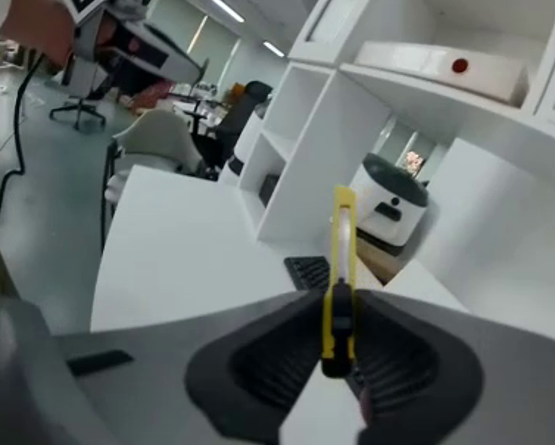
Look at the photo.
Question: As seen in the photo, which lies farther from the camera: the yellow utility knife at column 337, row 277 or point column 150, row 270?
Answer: Point column 150, row 270.

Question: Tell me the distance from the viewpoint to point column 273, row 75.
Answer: Roughly 545.5 centimeters.

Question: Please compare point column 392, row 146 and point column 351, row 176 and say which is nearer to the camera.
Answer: Point column 351, row 176.

